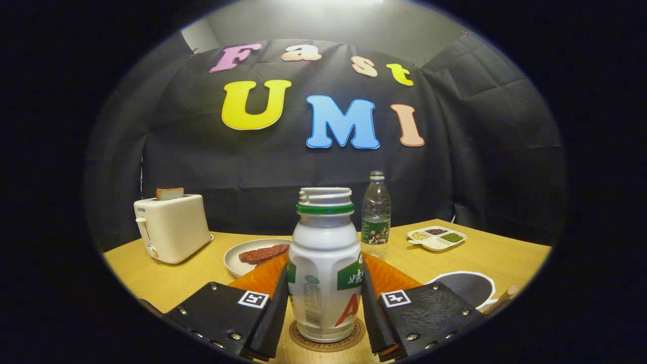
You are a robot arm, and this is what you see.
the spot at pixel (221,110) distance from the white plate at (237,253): 26.3 in.
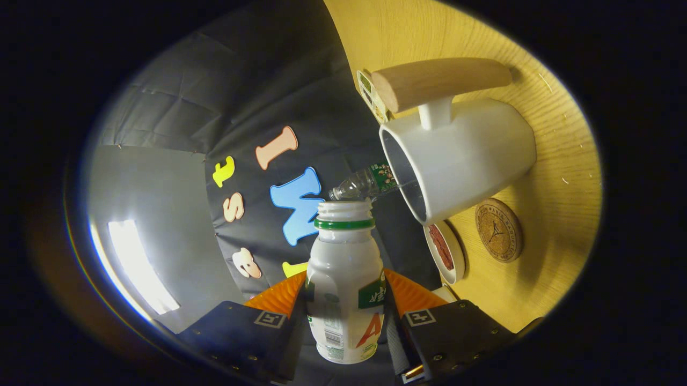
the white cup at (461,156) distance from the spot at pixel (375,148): 29.4 in.
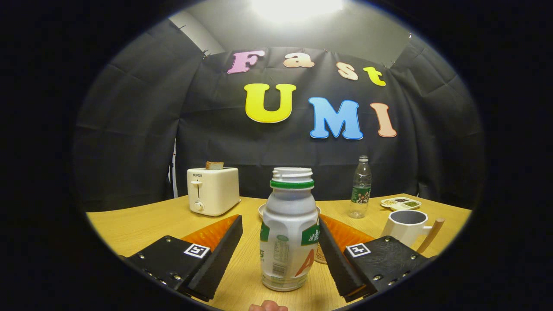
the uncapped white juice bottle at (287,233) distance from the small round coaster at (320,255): 6.0 in.
